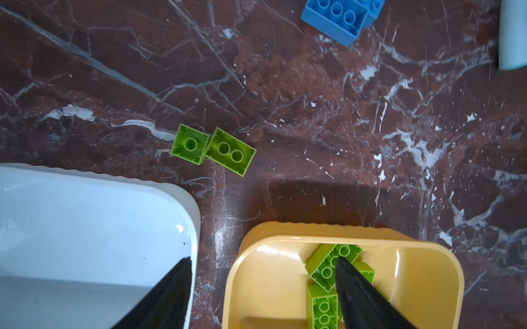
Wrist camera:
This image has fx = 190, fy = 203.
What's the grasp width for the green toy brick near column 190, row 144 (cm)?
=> From the image, the width of the green toy brick near column 190, row 144 is estimated at 3.2 centimeters.
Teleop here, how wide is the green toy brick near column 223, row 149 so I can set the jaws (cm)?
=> The true width of the green toy brick near column 223, row 149 is 3.1 centimeters.
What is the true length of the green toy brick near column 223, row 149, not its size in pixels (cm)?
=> In real life, the green toy brick near column 223, row 149 is about 4.8 centimeters long.
